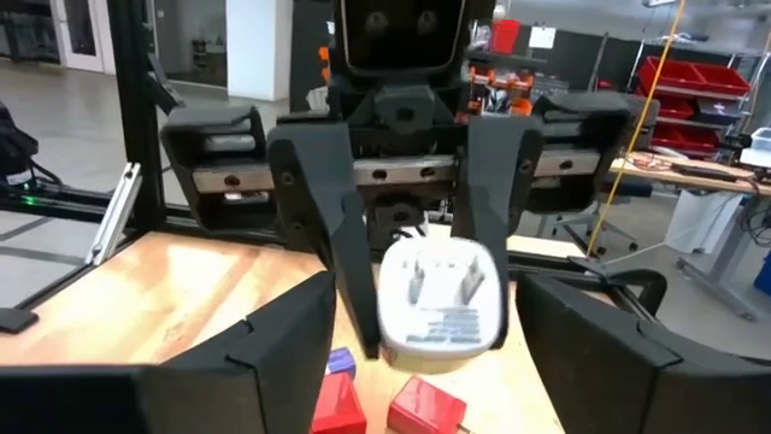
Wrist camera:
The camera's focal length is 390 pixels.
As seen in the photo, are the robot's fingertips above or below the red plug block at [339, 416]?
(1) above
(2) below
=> 1
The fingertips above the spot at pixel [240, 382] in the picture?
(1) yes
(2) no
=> 1
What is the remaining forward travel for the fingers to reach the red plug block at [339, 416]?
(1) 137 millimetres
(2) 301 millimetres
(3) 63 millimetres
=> 1
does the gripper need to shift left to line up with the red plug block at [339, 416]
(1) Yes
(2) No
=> 1
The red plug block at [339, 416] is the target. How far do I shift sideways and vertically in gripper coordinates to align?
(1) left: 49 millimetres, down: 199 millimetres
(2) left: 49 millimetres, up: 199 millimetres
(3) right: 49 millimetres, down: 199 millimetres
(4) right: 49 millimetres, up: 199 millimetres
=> 1
